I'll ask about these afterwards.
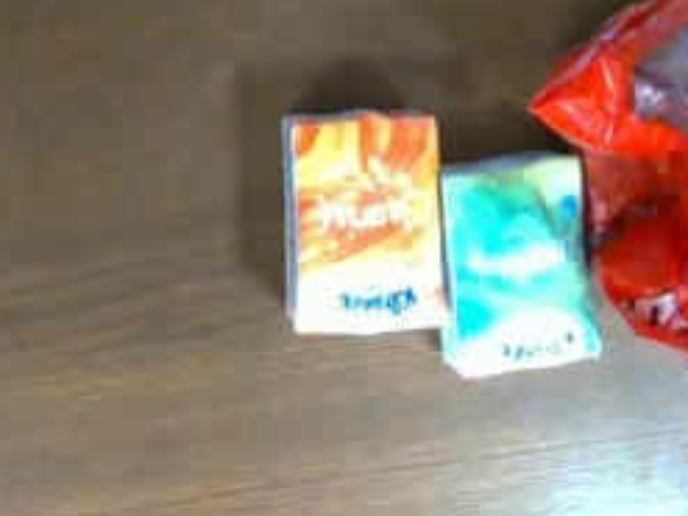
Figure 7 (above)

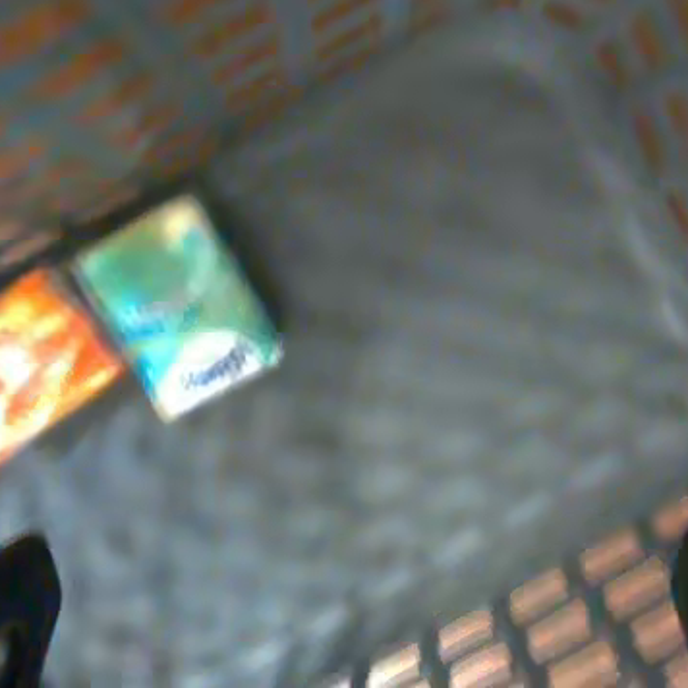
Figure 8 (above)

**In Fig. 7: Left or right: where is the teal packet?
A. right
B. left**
A

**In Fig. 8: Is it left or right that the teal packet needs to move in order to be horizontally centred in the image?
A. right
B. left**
A

